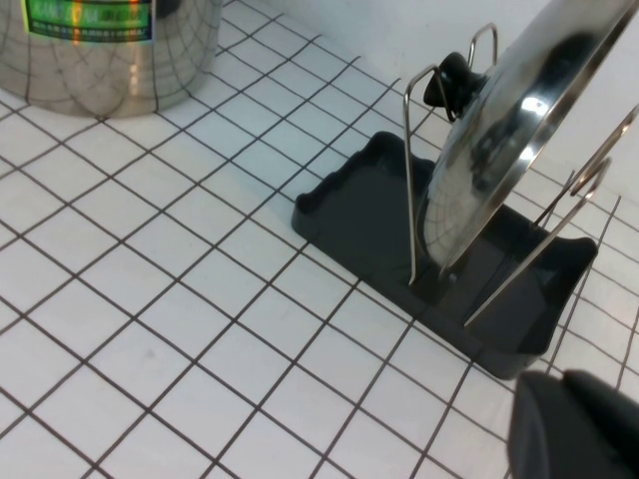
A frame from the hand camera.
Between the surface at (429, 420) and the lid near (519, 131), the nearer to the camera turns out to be the lid near (519, 131).
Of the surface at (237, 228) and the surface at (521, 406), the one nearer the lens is the surface at (521, 406).
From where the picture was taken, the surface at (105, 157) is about 18.2 inches away.
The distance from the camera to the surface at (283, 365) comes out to 15.4 inches.
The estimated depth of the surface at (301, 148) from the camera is 20.8 inches.
